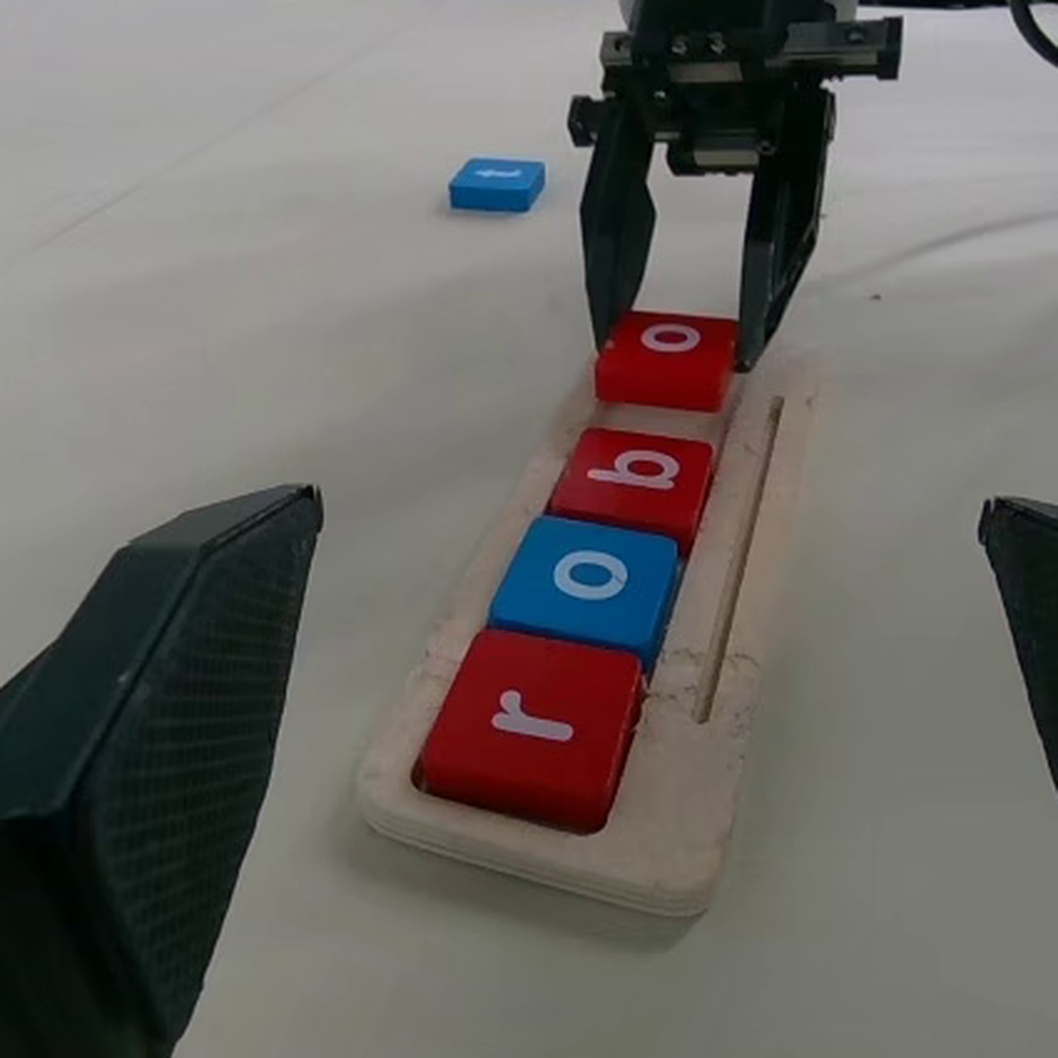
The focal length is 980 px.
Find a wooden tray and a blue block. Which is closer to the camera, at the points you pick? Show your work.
Wooden tray: pixel (765, 611), depth ≈ 17.7 cm
Blue block: pixel (499, 185), depth ≈ 34.4 cm
Compare the depths: 17.7 < 34.4
Answer: wooden tray
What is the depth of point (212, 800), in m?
0.072
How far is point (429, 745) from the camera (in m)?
0.148
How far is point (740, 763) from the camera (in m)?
0.151
